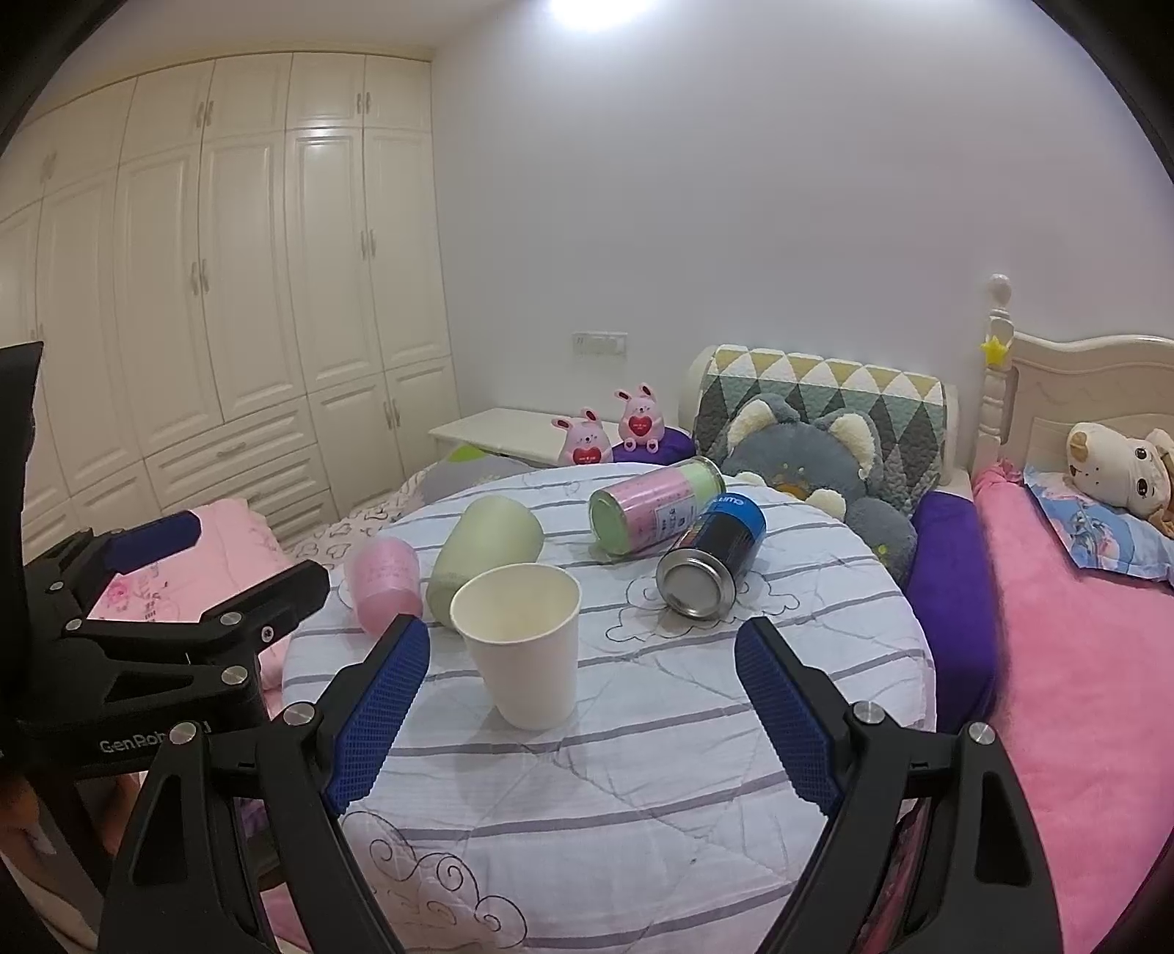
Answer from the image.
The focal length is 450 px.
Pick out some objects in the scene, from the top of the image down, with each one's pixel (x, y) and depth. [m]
- patterned cushion: [907, 410]; 0.835 m
- pink pig figurine: [641, 422]; 1.074 m
- pink pig figurine: [586, 440]; 0.907 m
- gray plush toy: [833, 462]; 0.847 m
- pink green can: [631, 515]; 0.399 m
- light green cup: [494, 531]; 0.355 m
- pink cup: [382, 577]; 0.324 m
- black blue can: [699, 577]; 0.315 m
- white paper cup: [518, 624]; 0.280 m

